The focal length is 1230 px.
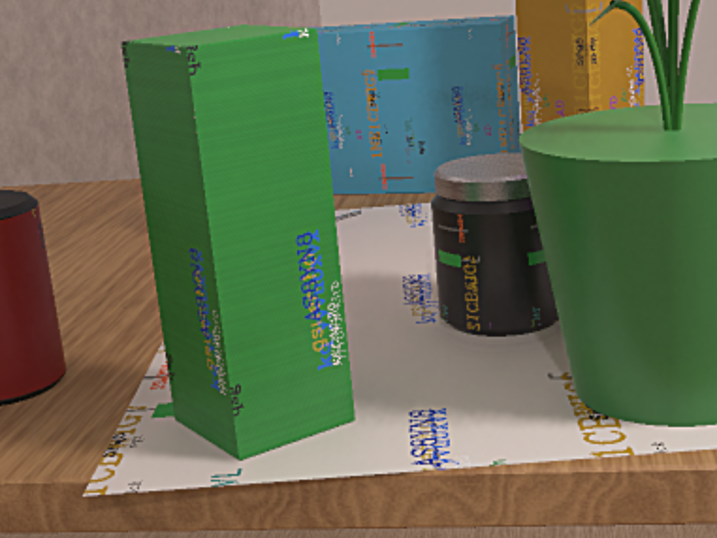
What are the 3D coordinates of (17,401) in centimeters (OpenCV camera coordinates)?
(-19.2, 7.5, 69.7)

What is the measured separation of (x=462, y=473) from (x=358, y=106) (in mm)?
599

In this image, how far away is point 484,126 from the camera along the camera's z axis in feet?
3.544

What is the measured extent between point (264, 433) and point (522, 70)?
479mm

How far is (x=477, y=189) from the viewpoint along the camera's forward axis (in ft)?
2.313

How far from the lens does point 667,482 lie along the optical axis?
1.801ft

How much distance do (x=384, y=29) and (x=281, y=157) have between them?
0.540 meters

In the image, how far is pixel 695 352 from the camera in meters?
0.567

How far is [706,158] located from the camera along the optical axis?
52.6 centimetres

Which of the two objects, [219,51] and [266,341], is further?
[266,341]

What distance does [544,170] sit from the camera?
57.3 cm

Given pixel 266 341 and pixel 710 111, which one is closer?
pixel 266 341

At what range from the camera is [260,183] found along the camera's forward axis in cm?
57.1

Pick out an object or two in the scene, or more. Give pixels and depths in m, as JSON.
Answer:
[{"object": "box", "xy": [416, 98], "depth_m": 1.092}, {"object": "jar", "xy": [490, 249], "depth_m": 0.710}]

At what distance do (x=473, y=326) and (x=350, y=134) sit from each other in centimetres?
42.8

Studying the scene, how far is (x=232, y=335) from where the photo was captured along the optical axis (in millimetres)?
578

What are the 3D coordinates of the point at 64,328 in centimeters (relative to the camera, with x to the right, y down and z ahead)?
(-19.5, 3.9, 82.4)

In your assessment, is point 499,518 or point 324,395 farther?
point 324,395
